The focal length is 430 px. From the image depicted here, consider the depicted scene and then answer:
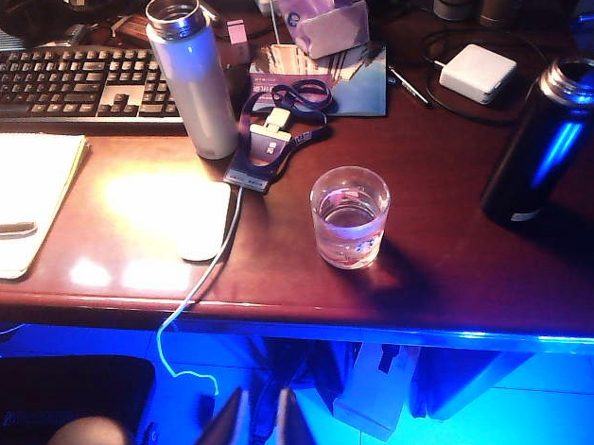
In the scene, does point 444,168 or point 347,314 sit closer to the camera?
point 347,314

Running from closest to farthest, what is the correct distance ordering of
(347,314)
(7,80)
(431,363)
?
1. (347,314)
2. (7,80)
3. (431,363)

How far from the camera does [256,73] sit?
660 millimetres

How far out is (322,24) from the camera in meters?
0.616

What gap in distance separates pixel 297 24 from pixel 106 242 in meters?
0.425

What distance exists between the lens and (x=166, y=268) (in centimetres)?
50.0

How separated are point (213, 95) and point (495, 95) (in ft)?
1.285

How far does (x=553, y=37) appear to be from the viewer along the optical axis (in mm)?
672

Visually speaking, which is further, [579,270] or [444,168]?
[444,168]

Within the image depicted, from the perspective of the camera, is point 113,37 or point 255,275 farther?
point 113,37

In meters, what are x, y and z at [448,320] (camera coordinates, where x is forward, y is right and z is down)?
(0.444, 0.158, 0.102)

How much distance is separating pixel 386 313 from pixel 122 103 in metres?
0.468

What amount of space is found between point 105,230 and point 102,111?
193mm

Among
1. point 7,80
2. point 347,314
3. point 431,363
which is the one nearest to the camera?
point 347,314

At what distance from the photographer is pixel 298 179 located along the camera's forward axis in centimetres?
55.7

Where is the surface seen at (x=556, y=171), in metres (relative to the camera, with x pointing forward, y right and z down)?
(0.416, 0.253, -0.050)

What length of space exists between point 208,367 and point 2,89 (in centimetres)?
92.1

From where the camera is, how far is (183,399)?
4.118 feet

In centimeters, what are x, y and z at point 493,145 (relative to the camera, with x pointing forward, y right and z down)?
(56.3, 25.9, -10.1)

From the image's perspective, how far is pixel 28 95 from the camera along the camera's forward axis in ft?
2.097

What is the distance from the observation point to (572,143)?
0.379 meters

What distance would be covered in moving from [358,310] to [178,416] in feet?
3.229

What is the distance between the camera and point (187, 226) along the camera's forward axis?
1.712ft
